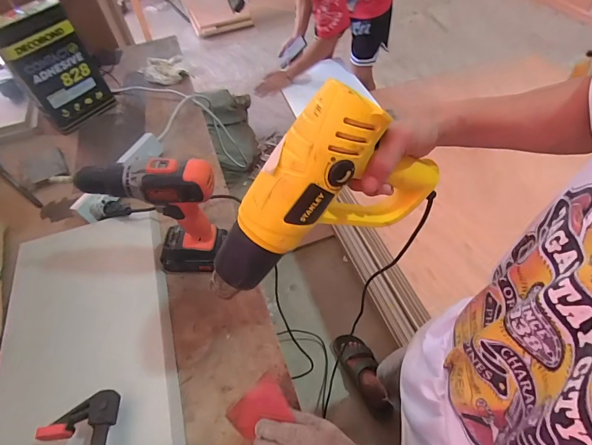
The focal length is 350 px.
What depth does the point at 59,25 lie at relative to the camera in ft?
2.576

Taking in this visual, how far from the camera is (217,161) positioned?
2.624 ft

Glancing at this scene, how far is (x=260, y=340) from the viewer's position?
54.4cm

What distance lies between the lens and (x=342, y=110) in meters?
0.290

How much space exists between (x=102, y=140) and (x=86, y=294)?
0.443 metres

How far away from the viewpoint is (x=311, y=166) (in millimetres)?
304

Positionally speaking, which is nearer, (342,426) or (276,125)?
(342,426)

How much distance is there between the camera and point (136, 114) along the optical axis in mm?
929

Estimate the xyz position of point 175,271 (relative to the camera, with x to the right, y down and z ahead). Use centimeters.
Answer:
(-21.2, 8.7, 61.6)

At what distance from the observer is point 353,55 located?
5.188ft

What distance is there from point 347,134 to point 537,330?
204mm

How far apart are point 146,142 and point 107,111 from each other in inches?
9.83

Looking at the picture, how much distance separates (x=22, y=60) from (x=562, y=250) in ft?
3.272

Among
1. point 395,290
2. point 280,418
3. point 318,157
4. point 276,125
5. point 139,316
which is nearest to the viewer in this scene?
point 318,157

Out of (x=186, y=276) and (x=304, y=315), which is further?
(x=304, y=315)

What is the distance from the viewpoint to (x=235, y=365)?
20.08 inches

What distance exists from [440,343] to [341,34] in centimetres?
142.8

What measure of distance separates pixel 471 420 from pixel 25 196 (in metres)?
0.891

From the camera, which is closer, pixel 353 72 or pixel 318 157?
pixel 318 157

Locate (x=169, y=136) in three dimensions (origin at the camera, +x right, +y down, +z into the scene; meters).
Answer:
(-0.305, -0.209, 0.843)

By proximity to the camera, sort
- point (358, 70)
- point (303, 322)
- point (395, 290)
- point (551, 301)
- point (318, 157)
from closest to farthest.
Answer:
point (551, 301), point (318, 157), point (395, 290), point (303, 322), point (358, 70)

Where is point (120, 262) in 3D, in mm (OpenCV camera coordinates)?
(-310, 70, 617)

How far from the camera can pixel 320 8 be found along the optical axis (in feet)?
4.155
